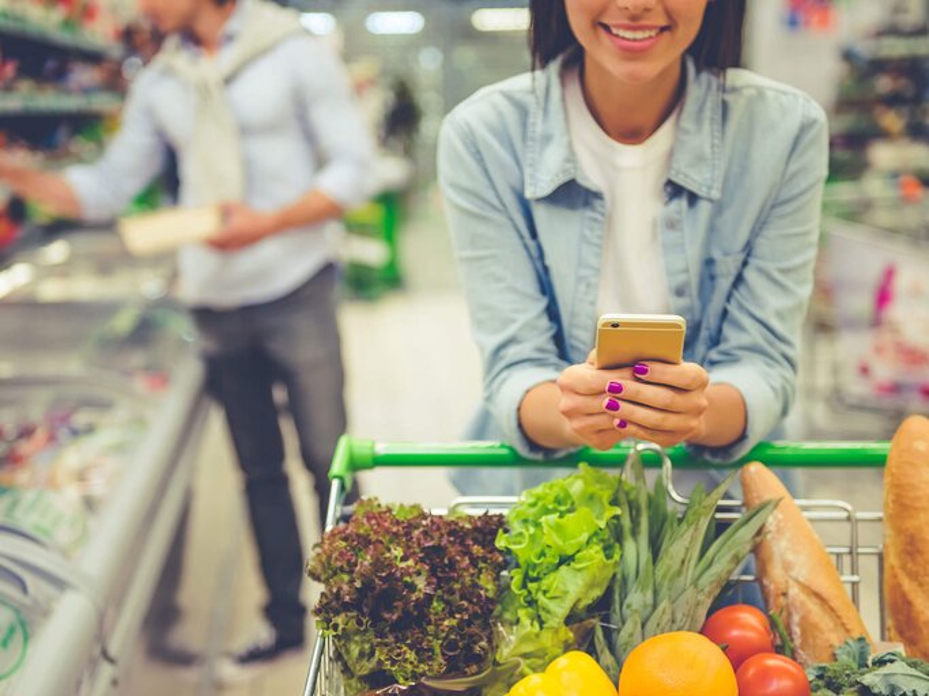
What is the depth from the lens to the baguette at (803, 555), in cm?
122.4
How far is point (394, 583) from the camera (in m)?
1.146
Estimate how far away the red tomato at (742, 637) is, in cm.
116.0
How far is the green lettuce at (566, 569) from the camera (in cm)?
120.6
